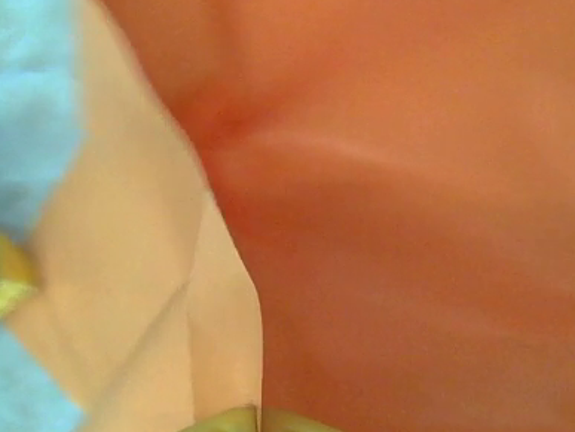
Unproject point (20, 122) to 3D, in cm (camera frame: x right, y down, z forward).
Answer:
(-16.5, -5.8, 34.9)

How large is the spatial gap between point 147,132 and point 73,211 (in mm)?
68

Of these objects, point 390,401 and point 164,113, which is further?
point 164,113

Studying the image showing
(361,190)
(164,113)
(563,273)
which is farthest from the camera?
(164,113)

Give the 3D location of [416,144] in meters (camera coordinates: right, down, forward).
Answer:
(0.056, -0.031, 0.258)

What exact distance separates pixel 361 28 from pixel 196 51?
0.084 metres

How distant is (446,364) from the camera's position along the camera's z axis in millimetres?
244

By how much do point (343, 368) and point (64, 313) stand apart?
162mm

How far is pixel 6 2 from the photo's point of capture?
1.200 feet

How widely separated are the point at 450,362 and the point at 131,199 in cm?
17.8

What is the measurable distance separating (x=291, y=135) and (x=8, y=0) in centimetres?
22.6

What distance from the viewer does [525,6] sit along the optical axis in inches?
9.84

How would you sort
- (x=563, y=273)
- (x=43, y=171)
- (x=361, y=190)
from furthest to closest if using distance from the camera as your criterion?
(x=43, y=171) > (x=361, y=190) > (x=563, y=273)

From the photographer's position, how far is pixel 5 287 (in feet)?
0.990

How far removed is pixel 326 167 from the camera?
0.271 metres

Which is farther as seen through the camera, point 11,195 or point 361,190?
point 11,195

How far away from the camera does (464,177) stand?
0.821 ft

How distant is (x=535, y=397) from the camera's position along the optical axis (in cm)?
23.1

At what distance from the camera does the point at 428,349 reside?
247 millimetres

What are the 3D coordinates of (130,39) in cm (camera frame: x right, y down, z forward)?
(-8.3, -9.3, 30.1)

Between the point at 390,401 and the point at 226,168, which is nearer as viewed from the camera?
the point at 390,401

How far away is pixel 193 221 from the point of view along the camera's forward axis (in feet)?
0.944

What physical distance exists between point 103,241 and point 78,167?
0.048 m
